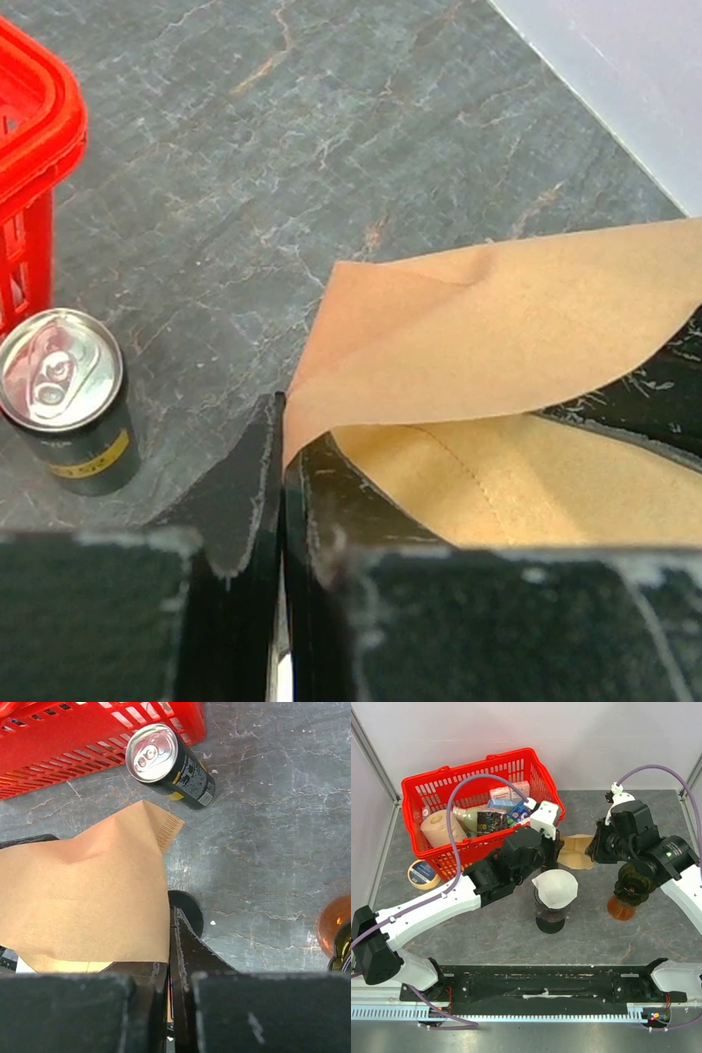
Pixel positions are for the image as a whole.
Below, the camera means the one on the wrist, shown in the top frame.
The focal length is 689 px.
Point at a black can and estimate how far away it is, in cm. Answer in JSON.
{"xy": [67, 399], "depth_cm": 28.5}
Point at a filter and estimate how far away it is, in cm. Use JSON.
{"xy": [501, 332], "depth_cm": 12.1}
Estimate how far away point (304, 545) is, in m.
0.074
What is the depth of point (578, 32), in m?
0.650
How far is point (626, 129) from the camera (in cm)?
62.4
